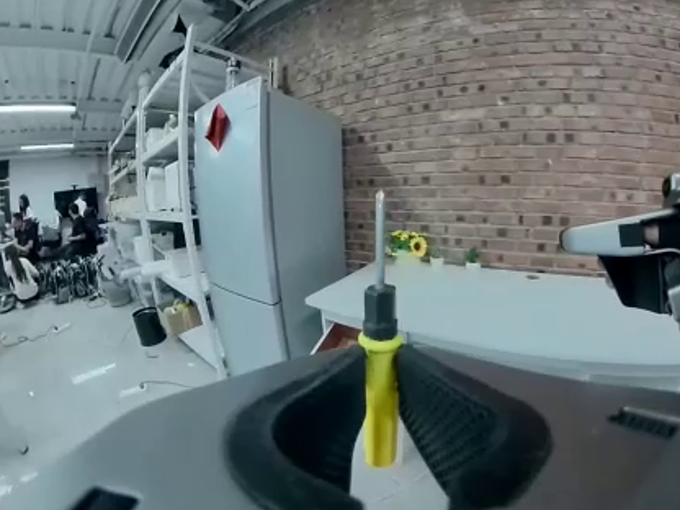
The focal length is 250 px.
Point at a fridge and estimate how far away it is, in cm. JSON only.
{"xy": [270, 219], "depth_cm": 85.8}
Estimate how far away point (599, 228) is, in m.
0.174
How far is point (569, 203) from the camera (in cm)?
87.6
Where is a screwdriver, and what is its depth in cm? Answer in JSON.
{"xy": [376, 393], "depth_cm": 10.5}
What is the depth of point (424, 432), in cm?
8.5
